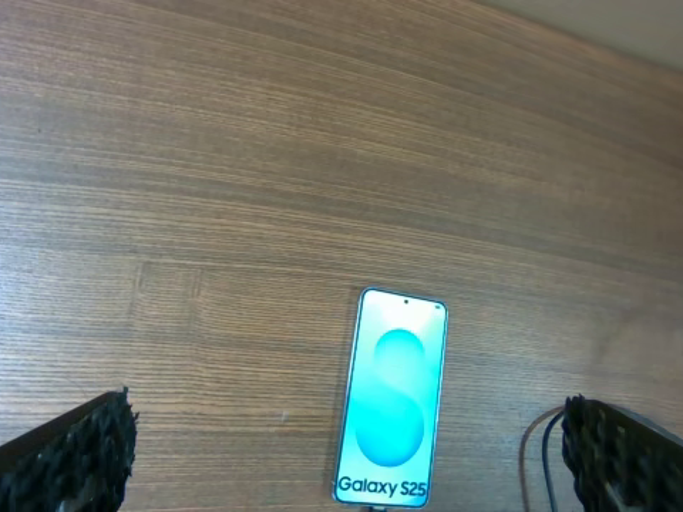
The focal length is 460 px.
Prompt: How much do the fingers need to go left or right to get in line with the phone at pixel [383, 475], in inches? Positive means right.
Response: 0.7

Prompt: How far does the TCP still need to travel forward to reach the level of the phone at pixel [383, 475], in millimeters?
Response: 145

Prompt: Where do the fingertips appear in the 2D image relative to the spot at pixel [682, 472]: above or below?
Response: above

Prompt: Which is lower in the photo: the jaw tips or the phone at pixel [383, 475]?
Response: the phone at pixel [383, 475]

